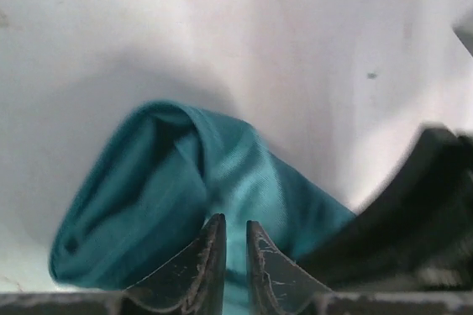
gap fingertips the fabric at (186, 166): 32mm
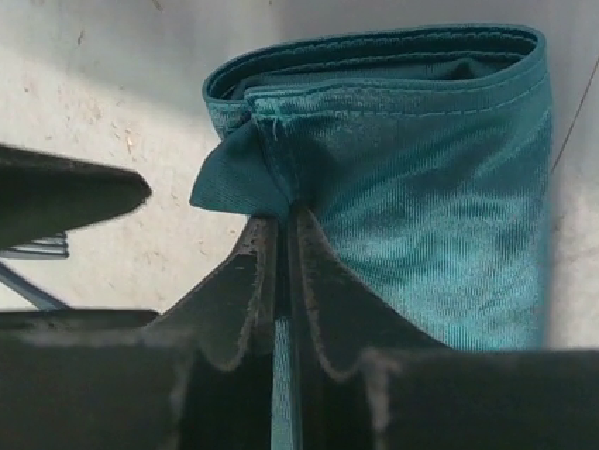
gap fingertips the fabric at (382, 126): 35mm
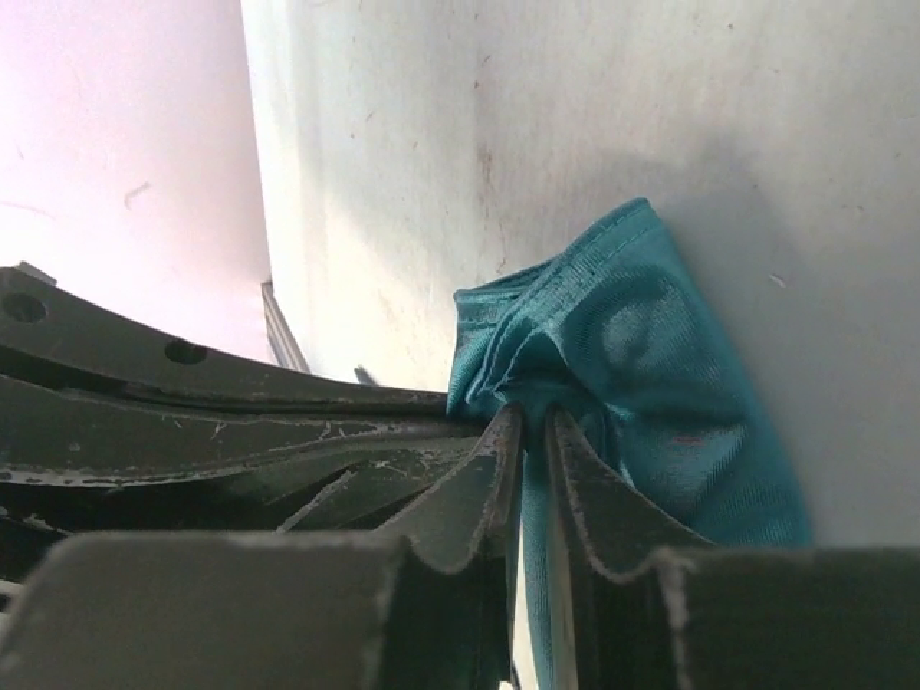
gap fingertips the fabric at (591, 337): 29mm
